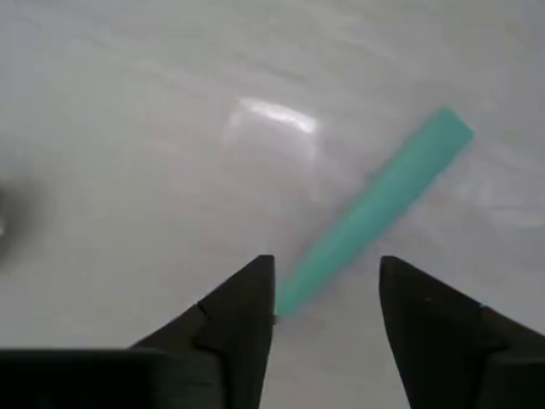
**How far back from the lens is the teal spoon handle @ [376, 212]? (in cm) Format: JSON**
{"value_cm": 17.4}

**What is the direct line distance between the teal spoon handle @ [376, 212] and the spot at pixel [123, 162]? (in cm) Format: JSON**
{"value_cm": 12.3}

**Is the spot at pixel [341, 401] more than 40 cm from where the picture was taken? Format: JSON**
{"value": false}

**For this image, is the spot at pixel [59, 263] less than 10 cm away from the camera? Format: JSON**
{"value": false}

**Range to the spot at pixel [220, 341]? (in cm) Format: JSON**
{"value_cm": 6.1}

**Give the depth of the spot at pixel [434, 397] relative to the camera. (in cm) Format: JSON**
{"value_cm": 7.2}

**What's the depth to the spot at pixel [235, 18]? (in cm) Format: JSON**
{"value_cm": 19.2}

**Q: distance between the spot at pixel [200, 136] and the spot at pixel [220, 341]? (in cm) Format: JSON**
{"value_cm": 14.3}

